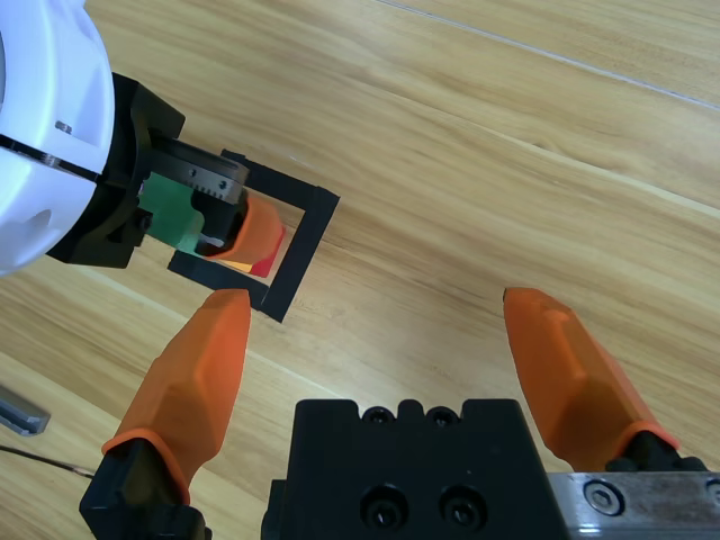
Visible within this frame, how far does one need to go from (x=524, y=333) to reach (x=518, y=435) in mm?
59

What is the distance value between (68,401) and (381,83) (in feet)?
1.129

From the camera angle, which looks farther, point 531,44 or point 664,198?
point 531,44

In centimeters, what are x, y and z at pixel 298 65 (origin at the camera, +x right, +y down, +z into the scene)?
(-4.8, -16.7, 34.3)

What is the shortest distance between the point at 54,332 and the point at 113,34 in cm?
25.4

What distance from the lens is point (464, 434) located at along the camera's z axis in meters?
0.076

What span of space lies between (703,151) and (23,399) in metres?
0.533

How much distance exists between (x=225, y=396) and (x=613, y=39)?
354 mm

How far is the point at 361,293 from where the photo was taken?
1.040 feet

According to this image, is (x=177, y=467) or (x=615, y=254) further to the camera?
(x=615, y=254)

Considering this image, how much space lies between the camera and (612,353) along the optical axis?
29.0 centimetres

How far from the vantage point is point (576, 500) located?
0.236 ft

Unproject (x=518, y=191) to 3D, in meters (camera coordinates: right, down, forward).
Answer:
(0.111, -0.062, 0.309)

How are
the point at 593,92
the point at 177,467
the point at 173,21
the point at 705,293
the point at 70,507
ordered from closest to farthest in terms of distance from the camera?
the point at 177,467 < the point at 705,293 < the point at 593,92 < the point at 70,507 < the point at 173,21

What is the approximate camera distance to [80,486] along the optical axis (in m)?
0.331

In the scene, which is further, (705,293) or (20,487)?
(20,487)

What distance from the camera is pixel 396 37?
1.095 ft

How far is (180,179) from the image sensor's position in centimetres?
16.1

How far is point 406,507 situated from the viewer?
6.6 centimetres

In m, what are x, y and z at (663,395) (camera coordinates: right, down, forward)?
(0.197, 0.075, 0.283)

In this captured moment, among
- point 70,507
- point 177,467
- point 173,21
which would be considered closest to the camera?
point 177,467

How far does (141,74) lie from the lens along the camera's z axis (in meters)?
0.363

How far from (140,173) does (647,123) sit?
32.1 centimetres
